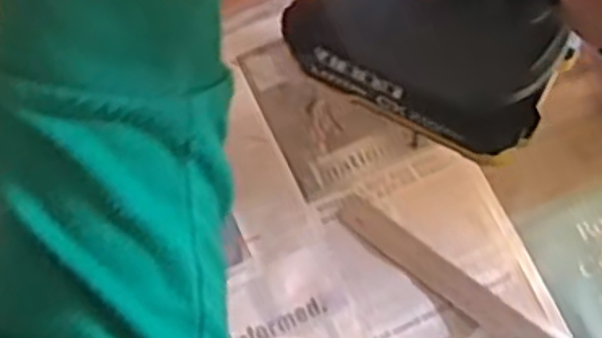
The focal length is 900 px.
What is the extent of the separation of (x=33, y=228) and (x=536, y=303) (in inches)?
20.82

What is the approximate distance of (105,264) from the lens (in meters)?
0.28

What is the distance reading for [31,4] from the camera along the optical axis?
0.26 m

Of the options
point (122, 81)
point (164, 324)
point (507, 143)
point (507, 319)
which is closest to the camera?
point (122, 81)

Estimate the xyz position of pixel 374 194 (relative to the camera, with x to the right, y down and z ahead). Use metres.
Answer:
(0.063, 0.022, 0.765)

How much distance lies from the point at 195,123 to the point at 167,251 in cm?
4.3

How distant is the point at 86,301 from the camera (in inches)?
11.17

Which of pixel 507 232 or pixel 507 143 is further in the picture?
pixel 507 232

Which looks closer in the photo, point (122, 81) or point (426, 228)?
point (122, 81)

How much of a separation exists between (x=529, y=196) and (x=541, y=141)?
0.05 metres

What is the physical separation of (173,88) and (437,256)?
1.622ft

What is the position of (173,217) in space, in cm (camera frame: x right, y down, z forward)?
(-4.1, 1.6, 29.2)

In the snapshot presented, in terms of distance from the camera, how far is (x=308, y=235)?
755 mm

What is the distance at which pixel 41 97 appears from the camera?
10.40 inches

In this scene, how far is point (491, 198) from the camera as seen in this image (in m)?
0.76

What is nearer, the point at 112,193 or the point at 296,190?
the point at 112,193

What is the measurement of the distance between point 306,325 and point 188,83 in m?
0.47

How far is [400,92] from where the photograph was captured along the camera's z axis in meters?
0.37

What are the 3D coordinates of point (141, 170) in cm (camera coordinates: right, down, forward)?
(-4.9, 0.1, 28.0)

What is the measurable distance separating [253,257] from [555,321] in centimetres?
25.2

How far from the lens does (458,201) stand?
0.76 meters

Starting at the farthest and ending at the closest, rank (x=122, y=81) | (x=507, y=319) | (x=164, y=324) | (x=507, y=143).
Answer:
(x=507, y=319) → (x=507, y=143) → (x=164, y=324) → (x=122, y=81)

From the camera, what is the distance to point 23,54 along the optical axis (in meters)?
0.27
